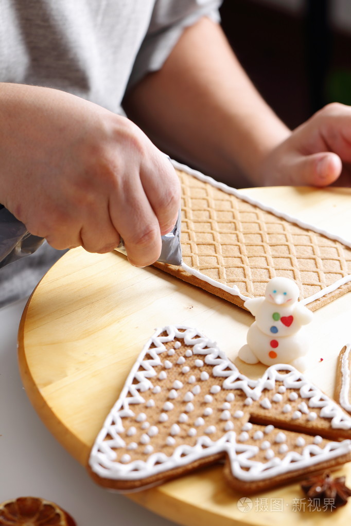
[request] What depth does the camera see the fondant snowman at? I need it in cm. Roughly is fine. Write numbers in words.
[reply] Forty-three centimetres.
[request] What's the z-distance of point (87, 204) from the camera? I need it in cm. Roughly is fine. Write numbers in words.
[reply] Forty-three centimetres.
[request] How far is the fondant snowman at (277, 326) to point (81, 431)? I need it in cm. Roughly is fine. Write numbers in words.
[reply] Eleven centimetres.
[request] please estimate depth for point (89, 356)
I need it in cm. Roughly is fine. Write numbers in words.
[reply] Forty-four centimetres.
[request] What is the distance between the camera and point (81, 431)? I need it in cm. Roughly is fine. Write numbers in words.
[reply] Forty centimetres.
